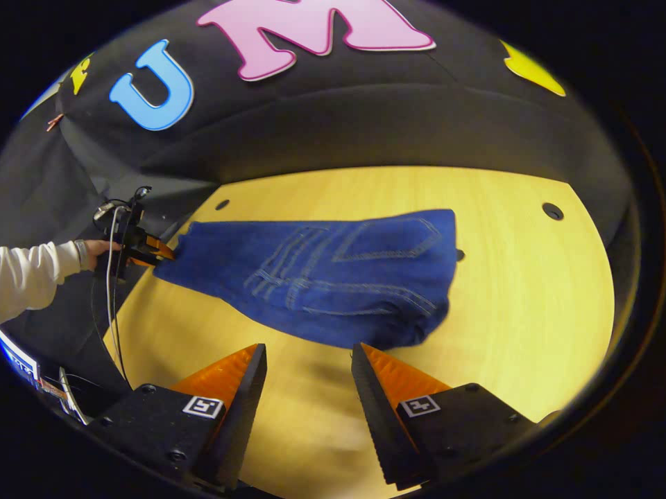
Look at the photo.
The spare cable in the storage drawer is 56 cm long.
(1) Depth reading at pixel (173,243)? Reply in plain English.
Solution: Roughly 57.0 centimetres.
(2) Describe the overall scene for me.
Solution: A folded piece of blue denim lies across a light wood table, with black sheeting behind it and large colored letters above. A hand coming in from the left holds a black and orange gripper at one end of the denim. Two more black and orange gripper jaws with square markers are in the foreground.
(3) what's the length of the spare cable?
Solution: 56 cm
(4) Which one is closer up, pixel (168,132) or the jeans near (325,278)? Reply in plain English.
Solution: I'd say the jeans near (325,278).
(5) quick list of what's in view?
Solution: blue denim, wood table, grippers, a hand, colored letters, black sheeting, cables
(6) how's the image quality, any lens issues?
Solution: Strong fisheye distortion with dark corners, but the table is well lit and fairly clear.
(7) Need to know how much deeper pixel (124,335) is than pixel (366,93). Reply in plain English.
Solution: My estimate is 5.1 centimetres.
